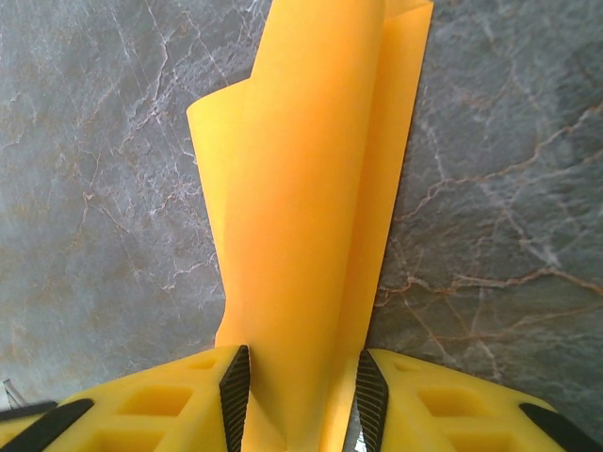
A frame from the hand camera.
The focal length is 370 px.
What vertical jog, in the tool frame, puts the fingertips in line with the folded layers located at (301, 188)? Use a full sentence.
Answer:
The up/down move of the end effector in its own frame that lines it up with the folded layers located at (301, 188) is 4.3 centimetres up.
How far must the end effector move forward until its tips are level with the folded layers located at (301, 188)? Use a full sentence.
Answer:
Projected onto the approach axis, the distance from the fingertips to the folded layers located at (301, 188) comes to 1.0 centimetres.
Sideways move to line up with the folded layers located at (301, 188), please. Use a full sentence.
Answer:
Relative to the jaws, the side-to-side position of the folded layers located at (301, 188) is 0.1 centimetres to the left.
